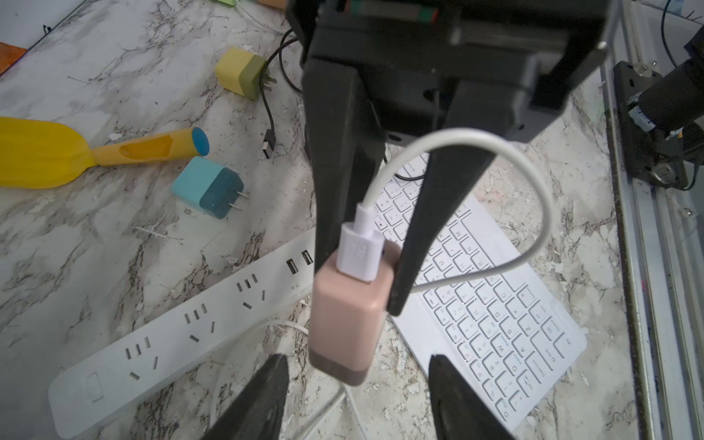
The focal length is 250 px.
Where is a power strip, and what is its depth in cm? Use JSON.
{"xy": [138, 364], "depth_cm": 17.6}
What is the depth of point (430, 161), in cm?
7.2
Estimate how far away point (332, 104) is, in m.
0.073
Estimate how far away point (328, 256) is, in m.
0.084
